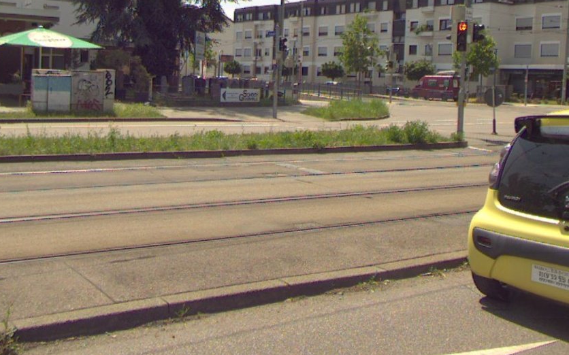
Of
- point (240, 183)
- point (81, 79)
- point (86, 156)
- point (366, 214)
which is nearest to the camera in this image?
point (366, 214)

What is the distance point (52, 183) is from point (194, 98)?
827 inches

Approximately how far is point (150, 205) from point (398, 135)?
952 cm

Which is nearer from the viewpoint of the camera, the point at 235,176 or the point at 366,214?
the point at 366,214

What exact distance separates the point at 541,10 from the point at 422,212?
71.0 metres

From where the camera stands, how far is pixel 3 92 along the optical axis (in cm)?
2728

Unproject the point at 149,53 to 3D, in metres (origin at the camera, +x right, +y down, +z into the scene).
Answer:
(-7.56, -6.63, 36.45)

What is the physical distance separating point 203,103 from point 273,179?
19205 millimetres

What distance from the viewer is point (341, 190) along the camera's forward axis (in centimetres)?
919

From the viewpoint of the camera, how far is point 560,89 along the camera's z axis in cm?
6447

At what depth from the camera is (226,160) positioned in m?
11.5

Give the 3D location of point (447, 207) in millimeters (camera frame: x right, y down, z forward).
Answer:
(1914, 317, 8420)

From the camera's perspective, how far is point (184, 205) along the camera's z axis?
755 centimetres

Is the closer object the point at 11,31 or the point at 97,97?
the point at 97,97

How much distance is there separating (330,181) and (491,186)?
496 centimetres

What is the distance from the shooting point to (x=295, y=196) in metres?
8.53

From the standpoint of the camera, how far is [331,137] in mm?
14641

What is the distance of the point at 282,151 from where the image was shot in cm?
1325

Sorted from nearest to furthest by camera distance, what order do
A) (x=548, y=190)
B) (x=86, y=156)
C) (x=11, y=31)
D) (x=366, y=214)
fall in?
(x=548, y=190) → (x=366, y=214) → (x=86, y=156) → (x=11, y=31)

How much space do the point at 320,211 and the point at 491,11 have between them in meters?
72.4

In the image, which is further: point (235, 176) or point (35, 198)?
point (235, 176)

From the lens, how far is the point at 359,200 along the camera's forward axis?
859cm

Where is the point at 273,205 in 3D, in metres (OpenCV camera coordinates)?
(-0.16, 0.31, 8.04)
